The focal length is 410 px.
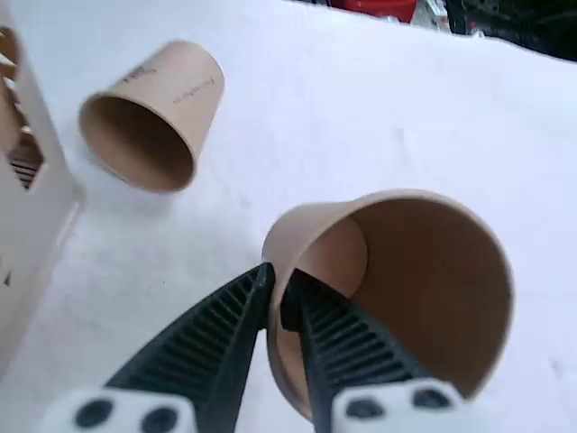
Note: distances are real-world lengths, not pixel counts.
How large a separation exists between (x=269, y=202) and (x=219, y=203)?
0.112 feet

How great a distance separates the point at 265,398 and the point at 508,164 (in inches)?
11.25

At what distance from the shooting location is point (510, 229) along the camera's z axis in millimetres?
328

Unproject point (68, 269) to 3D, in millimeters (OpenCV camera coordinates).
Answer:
(-130, 30, 233)

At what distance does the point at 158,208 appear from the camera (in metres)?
0.26

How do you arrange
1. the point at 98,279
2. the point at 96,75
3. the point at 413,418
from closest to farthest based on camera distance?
the point at 413,418
the point at 98,279
the point at 96,75

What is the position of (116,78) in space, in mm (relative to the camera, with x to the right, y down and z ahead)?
(-132, -101, 300)

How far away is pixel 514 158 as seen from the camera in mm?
369

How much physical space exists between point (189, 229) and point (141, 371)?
176mm

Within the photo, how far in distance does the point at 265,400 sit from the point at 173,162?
0.16 m

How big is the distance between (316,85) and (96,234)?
21.2 centimetres

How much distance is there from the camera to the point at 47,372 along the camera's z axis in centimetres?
20.7

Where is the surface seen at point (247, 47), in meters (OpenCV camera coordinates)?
(-0.042, -0.145, 0.348)

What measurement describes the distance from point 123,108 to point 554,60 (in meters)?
0.46

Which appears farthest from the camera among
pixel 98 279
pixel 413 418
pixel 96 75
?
pixel 96 75

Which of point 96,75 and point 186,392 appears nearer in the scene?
point 186,392

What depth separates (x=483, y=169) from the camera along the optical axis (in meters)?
0.35

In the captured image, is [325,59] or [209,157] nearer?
[209,157]

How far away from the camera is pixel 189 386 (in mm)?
84

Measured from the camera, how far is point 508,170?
36.0 cm

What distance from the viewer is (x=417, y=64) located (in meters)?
0.40

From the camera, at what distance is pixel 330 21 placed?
0.39 metres

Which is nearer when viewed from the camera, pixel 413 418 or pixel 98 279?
pixel 413 418
